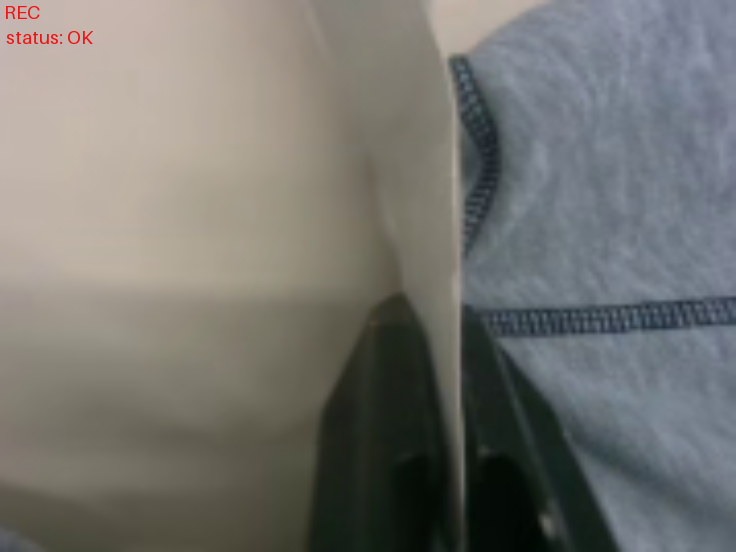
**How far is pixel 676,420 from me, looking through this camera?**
approximately 0.091 m

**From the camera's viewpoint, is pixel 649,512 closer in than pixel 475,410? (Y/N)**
N

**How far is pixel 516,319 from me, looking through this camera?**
approximately 0.095 m

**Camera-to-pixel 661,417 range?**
approximately 0.091 m

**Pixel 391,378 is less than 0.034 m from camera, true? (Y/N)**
N

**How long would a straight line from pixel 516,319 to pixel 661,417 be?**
approximately 0.034 m

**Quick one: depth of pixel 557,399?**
approximately 0.091 m

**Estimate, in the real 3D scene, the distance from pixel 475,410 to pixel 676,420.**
approximately 0.056 m

